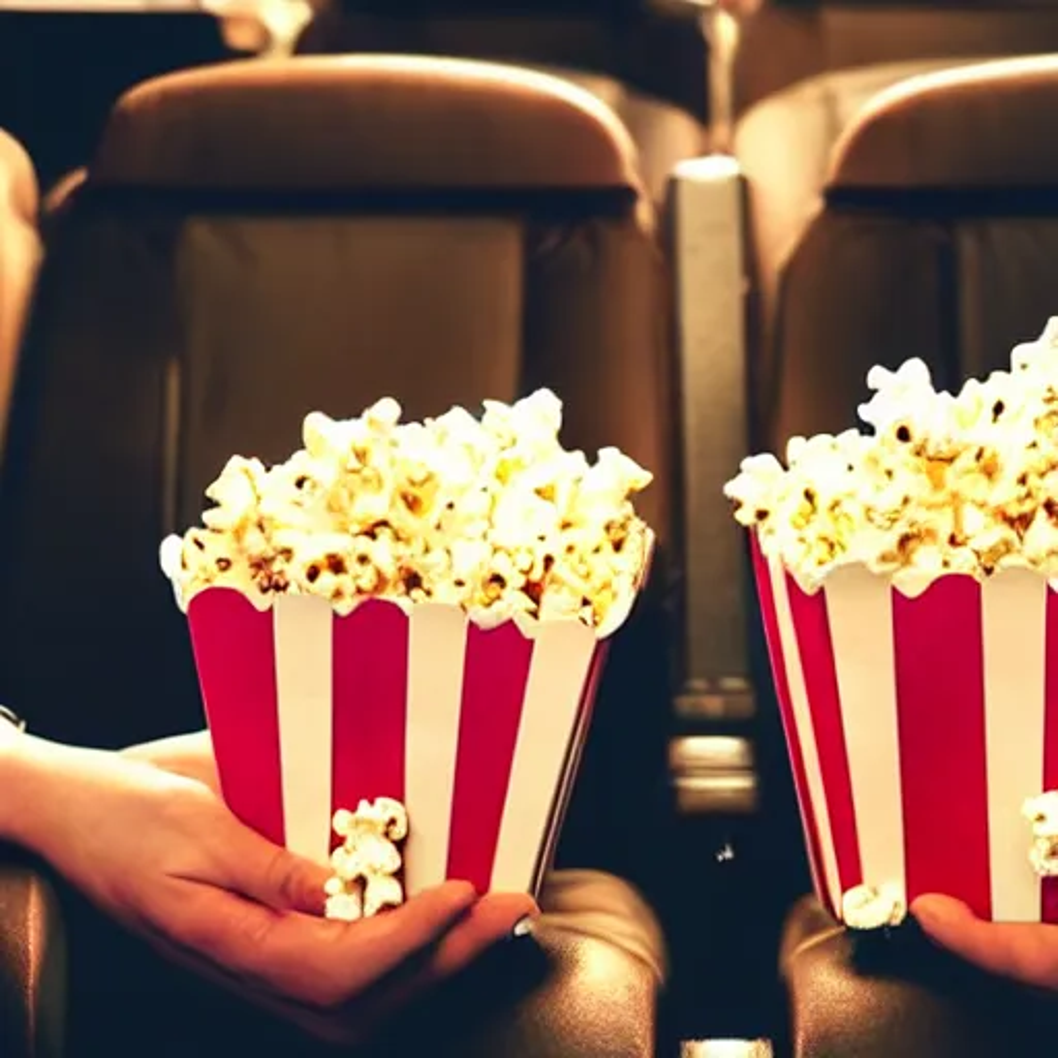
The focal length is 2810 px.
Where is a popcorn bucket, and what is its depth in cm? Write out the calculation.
Location: (399, 728)
Endpoints: (201, 682), (573, 765)
Size in pixels = sqrt((573 - 201)**2 + (765 - 682)**2) = 381 px
True size ~ 13.0 cm
Distance = focal length * true size / size in pixels = 2810 * 13.0 / 381 = 95.9 cm
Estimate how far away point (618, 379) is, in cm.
128.8
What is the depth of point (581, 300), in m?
1.314
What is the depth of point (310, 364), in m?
1.308
